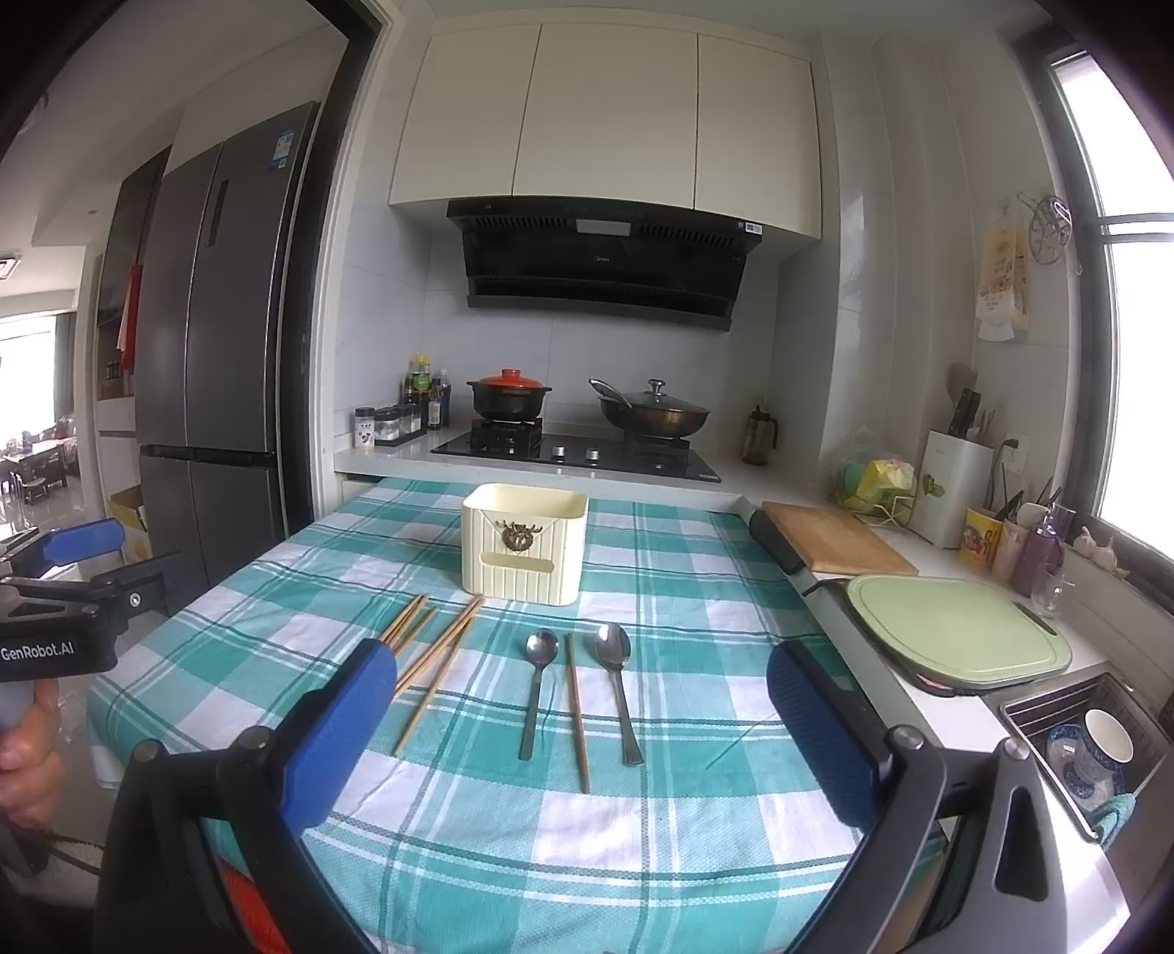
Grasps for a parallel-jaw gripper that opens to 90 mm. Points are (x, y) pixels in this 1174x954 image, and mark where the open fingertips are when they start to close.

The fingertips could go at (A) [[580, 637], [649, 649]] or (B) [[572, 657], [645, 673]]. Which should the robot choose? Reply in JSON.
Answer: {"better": "A", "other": "slips"}

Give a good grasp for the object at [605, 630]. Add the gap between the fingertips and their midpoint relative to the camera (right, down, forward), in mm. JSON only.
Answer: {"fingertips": [[588, 641], [641, 653]], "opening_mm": 63, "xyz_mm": [40, 161, 502]}

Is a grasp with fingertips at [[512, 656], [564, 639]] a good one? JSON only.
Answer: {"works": true}

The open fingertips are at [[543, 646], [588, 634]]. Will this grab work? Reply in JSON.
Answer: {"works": false, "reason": "finger_hits_object"}

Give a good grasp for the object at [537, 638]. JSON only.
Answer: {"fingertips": [[517, 648], [566, 652]]}

